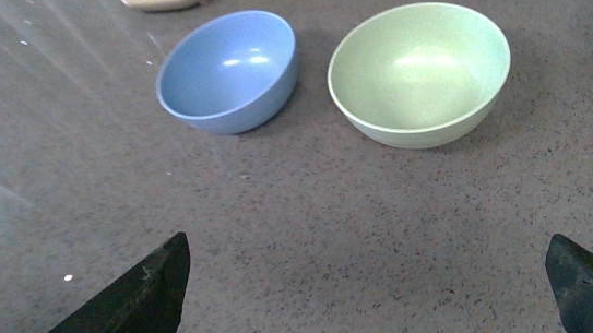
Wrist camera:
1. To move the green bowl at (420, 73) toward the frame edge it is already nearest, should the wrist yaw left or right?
Left
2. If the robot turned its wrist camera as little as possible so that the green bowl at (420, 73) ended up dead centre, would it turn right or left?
Right
